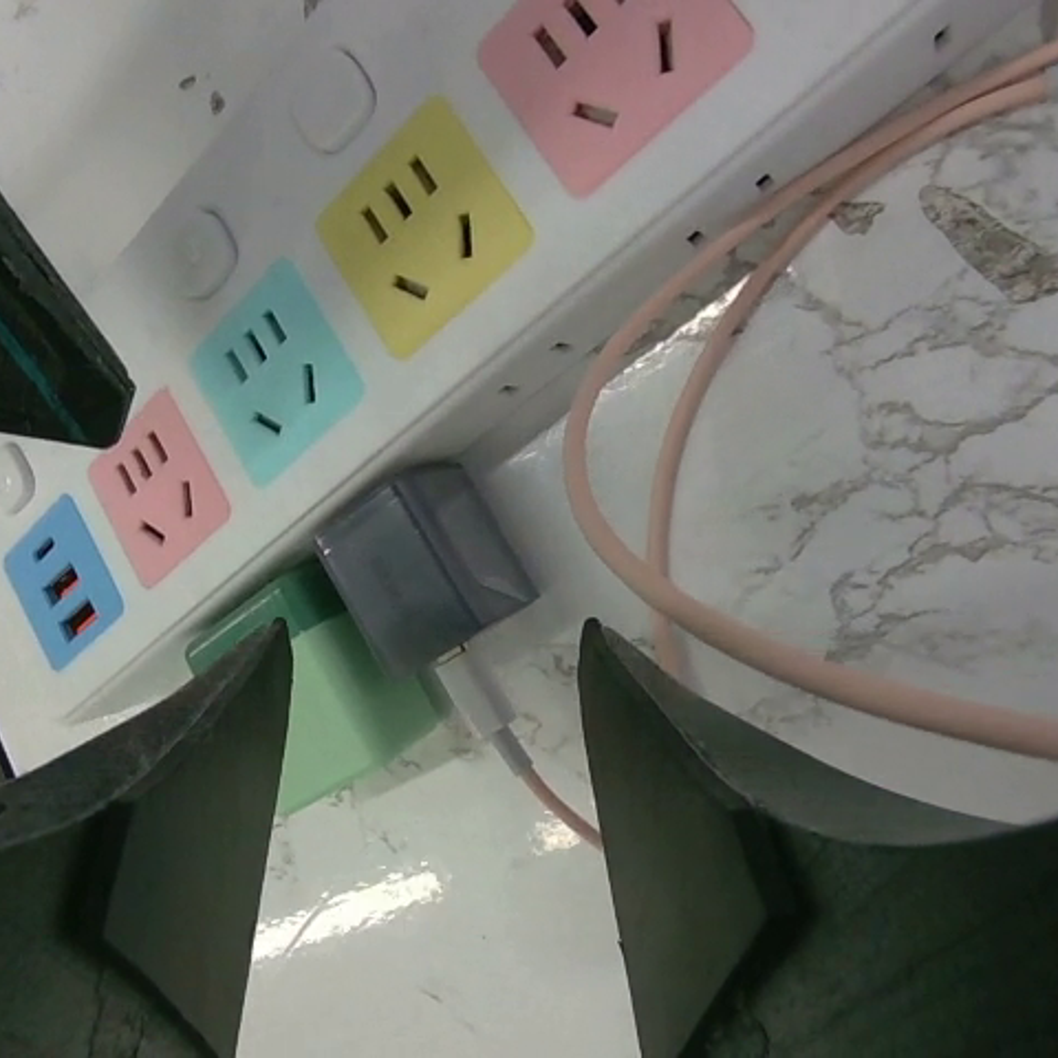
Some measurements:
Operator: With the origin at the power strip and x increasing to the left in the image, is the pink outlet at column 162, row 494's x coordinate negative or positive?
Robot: positive
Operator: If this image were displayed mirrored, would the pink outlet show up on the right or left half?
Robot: right
